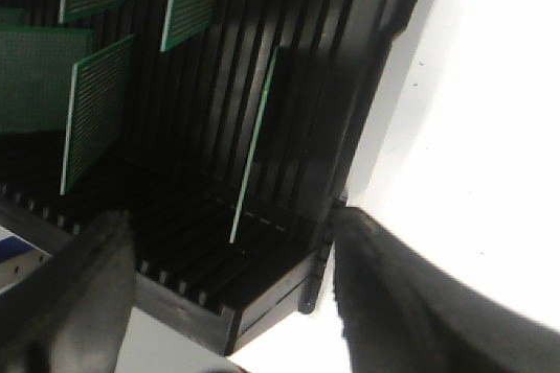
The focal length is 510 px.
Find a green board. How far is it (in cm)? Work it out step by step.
Pixel: (5, 75)
Endpoints: (15, 27), (15, 133)
Apparent size = 133 - 27 = 106 px
Real size ≈ 5.9 cm
Distance from the camera = focal length * real size / apparent size = 510 * 5.9 / 106 = 28.4 cm
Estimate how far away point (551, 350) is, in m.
0.064
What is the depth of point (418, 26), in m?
0.234
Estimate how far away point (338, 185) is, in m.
0.242
